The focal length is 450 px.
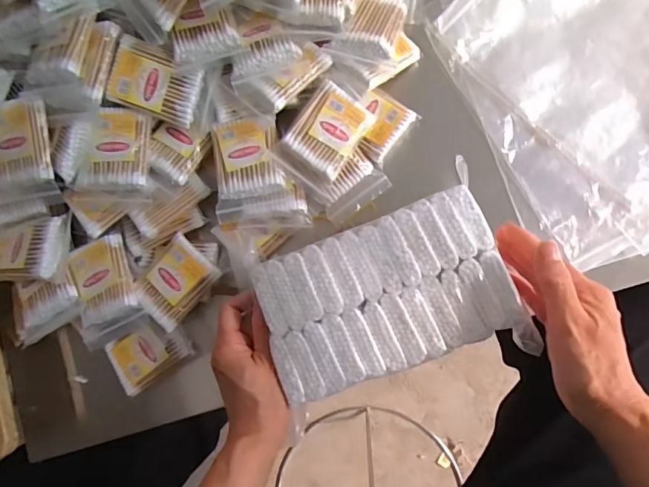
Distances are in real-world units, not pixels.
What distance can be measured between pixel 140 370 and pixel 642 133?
500 millimetres

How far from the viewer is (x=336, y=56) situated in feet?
1.291

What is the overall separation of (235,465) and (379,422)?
1.873 feet

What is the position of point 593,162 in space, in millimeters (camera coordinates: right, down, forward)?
(240, -72, 398)

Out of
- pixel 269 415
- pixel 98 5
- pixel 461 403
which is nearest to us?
pixel 269 415

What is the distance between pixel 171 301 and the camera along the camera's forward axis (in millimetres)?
398

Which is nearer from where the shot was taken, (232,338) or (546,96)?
(232,338)

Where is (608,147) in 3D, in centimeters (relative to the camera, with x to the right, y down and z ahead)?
(25.4, -8.6, 39.9)

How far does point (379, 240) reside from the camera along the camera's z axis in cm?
34.4

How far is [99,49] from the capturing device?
14.63 inches

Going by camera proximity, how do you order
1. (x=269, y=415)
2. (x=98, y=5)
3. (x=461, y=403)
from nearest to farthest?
(x=269, y=415) < (x=98, y=5) < (x=461, y=403)

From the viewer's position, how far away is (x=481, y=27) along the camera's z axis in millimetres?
412

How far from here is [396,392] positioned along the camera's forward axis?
2.738 feet

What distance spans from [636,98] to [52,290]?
544 mm

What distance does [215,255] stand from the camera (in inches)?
16.68

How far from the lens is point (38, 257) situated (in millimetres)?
394

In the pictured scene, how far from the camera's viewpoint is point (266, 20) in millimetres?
386

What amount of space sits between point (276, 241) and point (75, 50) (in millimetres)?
228

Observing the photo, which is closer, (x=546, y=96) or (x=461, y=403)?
(x=546, y=96)

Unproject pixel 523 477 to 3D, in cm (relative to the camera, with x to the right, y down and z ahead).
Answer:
(16.1, 19.0, 36.2)

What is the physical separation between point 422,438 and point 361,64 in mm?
684

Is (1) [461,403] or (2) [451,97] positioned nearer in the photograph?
(2) [451,97]

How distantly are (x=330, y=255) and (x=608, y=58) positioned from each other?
0.313m
